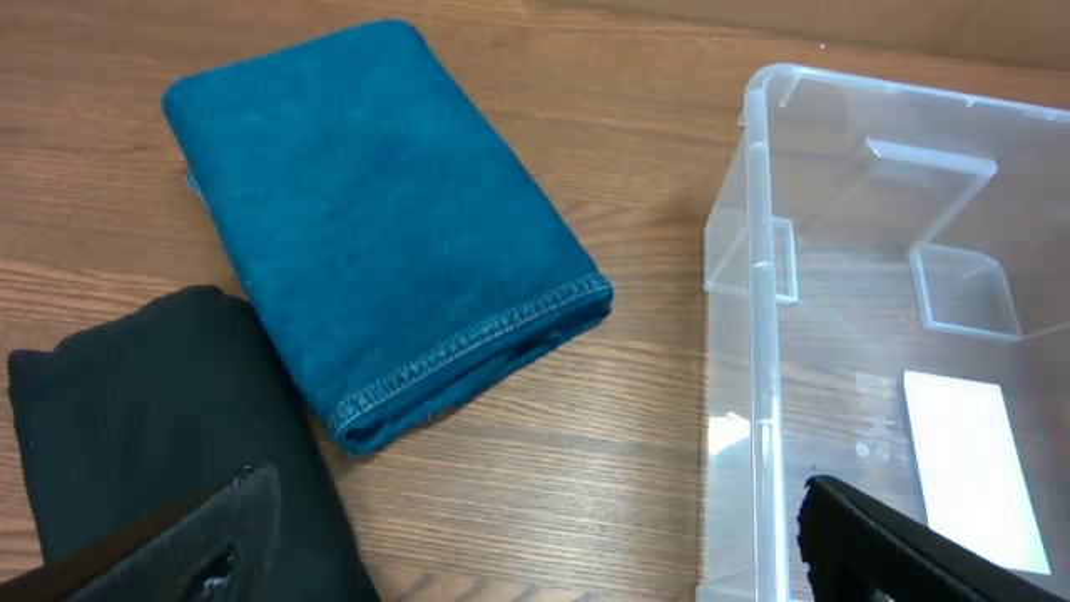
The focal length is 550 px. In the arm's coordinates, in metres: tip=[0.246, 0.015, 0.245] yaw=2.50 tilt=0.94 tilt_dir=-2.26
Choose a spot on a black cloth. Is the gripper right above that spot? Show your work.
Black cloth: at (151, 437)
Going straight down, the gripper lands at: (499, 558)
Error right in the image ≈ -0.192 m
Error up in the image ≈ 0.054 m
Image right, in the arm's axes = (cos(yaw), sin(yaw)) = (cos(2.50), sin(2.50)) = (-0.801, 0.598)
Image up, in the arm's axes = (-sin(yaw), cos(yaw)) = (-0.598, -0.801)
Move = error right × image right + error up × image up = -0.192 × (-0.801, 0.598) + 0.054 × (-0.598, -0.801) = (0.122, -0.158) m
Target = tip + move = (0.246, 0.015) + (0.122, -0.158) = (0.368, -0.143) m
Length of the move = √(0.122² + (-0.158)²) = 0.200 m
Lined up (within 0.02 m)? 0.200 ≥ 0.02, so no
